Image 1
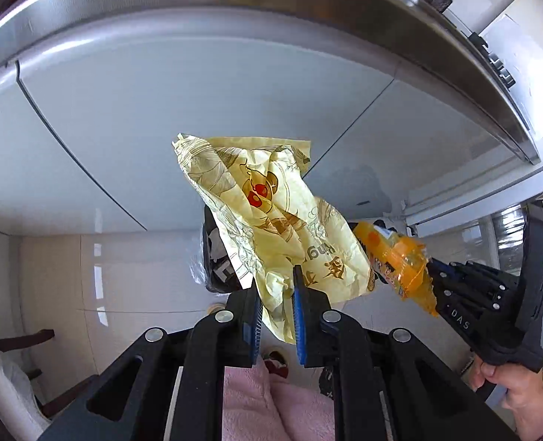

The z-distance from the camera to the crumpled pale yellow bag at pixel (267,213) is 12.7cm.
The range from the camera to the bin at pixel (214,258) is 55.0cm.
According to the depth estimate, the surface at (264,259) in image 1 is 11.4cm from the camera.
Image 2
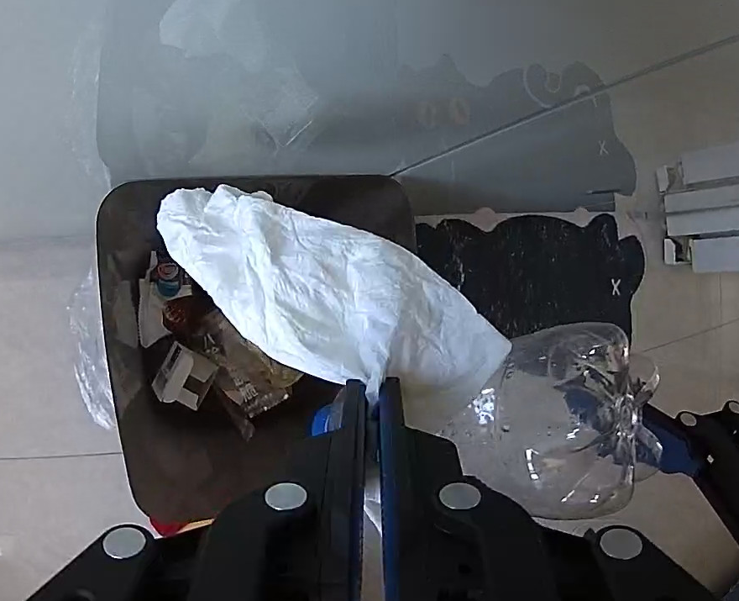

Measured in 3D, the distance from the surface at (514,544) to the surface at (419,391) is 5.8cm.
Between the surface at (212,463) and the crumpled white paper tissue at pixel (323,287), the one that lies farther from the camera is the surface at (212,463).
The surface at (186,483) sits 28.4cm from the camera.
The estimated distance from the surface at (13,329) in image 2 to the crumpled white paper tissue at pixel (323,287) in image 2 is 60.1cm.
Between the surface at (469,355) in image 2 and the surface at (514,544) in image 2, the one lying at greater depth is the surface at (469,355) in image 2.
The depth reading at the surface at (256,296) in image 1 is 9.1cm.
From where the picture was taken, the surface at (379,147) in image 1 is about 32.7cm away.
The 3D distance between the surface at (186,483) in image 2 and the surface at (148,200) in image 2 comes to 16.7cm.
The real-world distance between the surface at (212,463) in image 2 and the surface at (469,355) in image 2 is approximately 23.8cm.
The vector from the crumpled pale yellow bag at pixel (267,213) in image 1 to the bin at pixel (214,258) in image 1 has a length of 45.6cm.
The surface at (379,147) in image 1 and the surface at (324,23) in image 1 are 26.2cm apart.
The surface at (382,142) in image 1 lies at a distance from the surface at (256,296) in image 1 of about 32.5cm.
